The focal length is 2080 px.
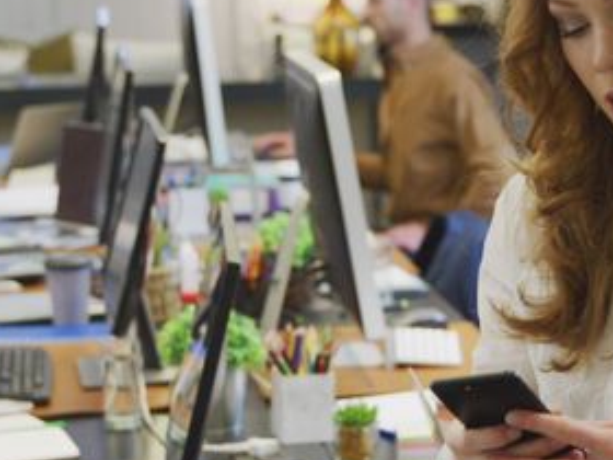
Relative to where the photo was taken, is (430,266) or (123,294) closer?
(123,294)

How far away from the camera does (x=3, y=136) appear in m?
8.51

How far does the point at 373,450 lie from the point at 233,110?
5.22 meters

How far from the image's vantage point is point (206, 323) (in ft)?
9.86

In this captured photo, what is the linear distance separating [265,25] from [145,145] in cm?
801

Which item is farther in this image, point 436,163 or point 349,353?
point 436,163

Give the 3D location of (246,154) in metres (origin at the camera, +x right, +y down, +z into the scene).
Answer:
(-0.19, -0.24, 6.65)

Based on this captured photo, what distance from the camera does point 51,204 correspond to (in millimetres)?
6240

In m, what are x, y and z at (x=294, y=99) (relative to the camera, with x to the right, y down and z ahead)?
(-0.02, -0.27, 4.26)

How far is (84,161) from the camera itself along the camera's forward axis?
5.59 meters

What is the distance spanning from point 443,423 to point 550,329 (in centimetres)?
16

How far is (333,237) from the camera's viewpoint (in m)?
3.79

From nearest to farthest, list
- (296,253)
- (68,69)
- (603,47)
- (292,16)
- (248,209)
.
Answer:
(603,47) < (296,253) < (248,209) < (68,69) < (292,16)

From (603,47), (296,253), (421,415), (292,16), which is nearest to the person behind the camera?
(603,47)

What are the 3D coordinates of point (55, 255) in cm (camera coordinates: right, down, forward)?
(-62, 6, 518)

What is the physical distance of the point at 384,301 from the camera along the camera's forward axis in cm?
468

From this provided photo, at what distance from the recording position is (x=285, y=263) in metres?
3.86

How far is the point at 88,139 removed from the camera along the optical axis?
5501mm

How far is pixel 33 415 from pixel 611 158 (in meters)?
1.84

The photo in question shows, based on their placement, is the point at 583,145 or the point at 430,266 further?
the point at 430,266

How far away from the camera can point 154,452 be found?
3498mm

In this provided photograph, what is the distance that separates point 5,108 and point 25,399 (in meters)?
4.57

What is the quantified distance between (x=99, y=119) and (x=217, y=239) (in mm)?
3359
